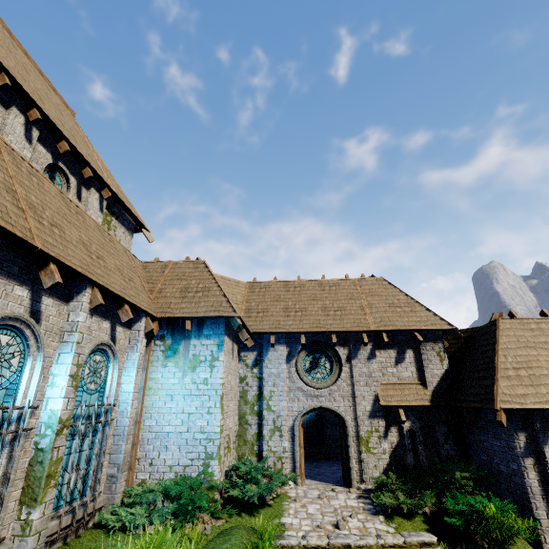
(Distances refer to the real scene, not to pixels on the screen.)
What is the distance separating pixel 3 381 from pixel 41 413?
1.20 meters

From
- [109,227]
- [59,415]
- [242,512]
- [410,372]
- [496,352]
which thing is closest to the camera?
[59,415]

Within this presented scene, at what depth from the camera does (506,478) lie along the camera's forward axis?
967 cm

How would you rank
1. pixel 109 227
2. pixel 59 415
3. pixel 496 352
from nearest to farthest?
pixel 59 415, pixel 496 352, pixel 109 227

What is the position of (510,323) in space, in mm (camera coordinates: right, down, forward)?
(9091, 1924, 11982)

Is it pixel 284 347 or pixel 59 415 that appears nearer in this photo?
pixel 59 415

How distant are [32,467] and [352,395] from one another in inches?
417

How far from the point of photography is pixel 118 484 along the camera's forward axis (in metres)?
8.41

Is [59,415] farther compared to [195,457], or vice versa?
[195,457]

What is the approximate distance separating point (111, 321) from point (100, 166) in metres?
9.11

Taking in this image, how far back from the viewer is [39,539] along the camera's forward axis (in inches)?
226

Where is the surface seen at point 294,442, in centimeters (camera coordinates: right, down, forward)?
(81, 673, 1206)

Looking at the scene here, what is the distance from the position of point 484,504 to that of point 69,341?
11.7 meters

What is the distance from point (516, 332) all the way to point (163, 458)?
524 inches

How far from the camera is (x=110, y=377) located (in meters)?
8.94

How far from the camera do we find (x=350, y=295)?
1523 centimetres

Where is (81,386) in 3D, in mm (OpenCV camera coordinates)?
(-5056, 2947, 7800)

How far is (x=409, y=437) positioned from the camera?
11.9m

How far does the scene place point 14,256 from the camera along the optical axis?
5.96 metres

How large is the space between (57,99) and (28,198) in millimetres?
11181

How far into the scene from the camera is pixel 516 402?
30.6 ft

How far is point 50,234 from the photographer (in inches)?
268

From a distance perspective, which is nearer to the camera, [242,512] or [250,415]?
[242,512]
